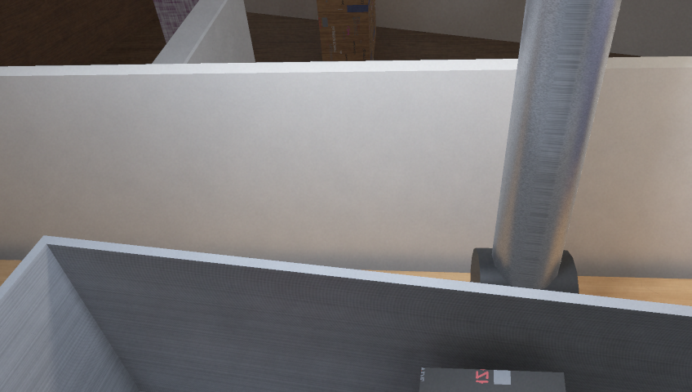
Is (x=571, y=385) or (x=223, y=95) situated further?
(x=223, y=95)

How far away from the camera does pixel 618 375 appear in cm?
36.7

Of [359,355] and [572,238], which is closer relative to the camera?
[359,355]

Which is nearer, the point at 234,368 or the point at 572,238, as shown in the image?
the point at 234,368

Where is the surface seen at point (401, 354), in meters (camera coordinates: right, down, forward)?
(0.042, 0.119, 0.401)

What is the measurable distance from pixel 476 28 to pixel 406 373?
2636mm

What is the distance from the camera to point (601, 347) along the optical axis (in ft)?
1.149

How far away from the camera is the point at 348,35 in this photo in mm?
2366

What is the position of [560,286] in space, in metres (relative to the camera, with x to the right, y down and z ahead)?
(0.182, 0.077, 0.452)

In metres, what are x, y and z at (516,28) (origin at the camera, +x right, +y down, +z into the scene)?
(0.864, -0.848, 2.688)

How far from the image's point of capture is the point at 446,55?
267.7 cm

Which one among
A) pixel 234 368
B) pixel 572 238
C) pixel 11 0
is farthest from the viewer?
pixel 11 0

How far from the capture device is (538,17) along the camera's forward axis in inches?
13.37

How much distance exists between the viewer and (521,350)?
37.0 cm

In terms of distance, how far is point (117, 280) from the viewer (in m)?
0.410

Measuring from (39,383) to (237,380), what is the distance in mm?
158

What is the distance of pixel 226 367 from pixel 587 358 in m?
0.294

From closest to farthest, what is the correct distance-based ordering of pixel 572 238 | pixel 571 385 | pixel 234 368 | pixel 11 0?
pixel 571 385 → pixel 234 368 → pixel 572 238 → pixel 11 0

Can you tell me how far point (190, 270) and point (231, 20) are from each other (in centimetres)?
106.3

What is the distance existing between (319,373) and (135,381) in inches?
8.11

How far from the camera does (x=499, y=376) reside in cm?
34.4

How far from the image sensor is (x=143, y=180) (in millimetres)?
601

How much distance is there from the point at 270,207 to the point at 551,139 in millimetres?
337
